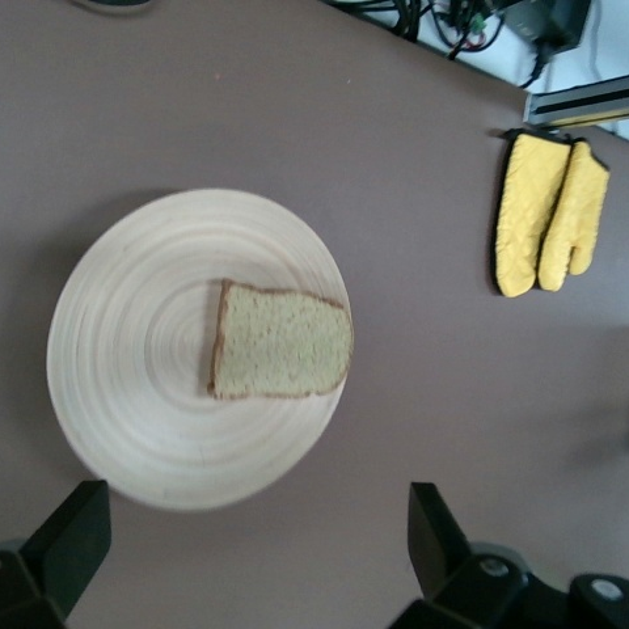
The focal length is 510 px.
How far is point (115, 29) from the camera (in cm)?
42.2
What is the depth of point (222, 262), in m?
0.483
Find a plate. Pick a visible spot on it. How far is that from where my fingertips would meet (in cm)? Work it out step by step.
Where the fingertips would meet: pixel (259, 512), depth ~ 16.4 cm
Plate: pixel (131, 395), depth ~ 45.8 cm
Forward = object depth - fingertip depth = 45.8 - 16.4 = 29.4 cm
Right of the fingertips ~ -13.4 cm
Down from the fingertips ~ 0.5 cm
Distance = sqrt(forward**2 + right**2 + down**2) = sqrt(29.4**2 + (-13.4)**2 + 0.5**2) = 32.3 cm
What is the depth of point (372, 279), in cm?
61.2
